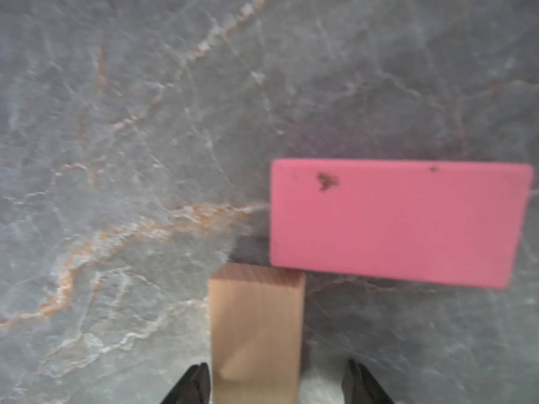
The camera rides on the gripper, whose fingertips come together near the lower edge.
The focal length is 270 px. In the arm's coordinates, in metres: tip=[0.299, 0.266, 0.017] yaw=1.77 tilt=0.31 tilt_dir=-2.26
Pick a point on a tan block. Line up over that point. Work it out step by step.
Tan block: pixel (255, 358)
Spot straight below the gripper: (275, 384)
Offset right in the picture ≈ -0.005 m
Offset up in the picture ≈ 0.016 m
Picture right, in the arm's axes = (cos(yaw), sin(yaw)) = (cos(1.77), sin(1.77)) = (-0.198, 0.980)
Picture up, in the arm's axes = (-sin(yaw), cos(yaw)) = (-0.980, -0.198)
Move = offset right × picture right + offset up × picture up = -0.005 × (-0.198, 0.980) + 0.016 × (-0.980, -0.198) = (-0.015, -0.008) m
Goal = tip + move = (0.299, 0.266) + (-0.015, -0.008) = (0.284, 0.258) m
Length of the move = √((-0.015)² + (-0.008)²) = 0.017 m
Lined up before moving (within 0.02 m)? 0.017 < 0.02, so yes
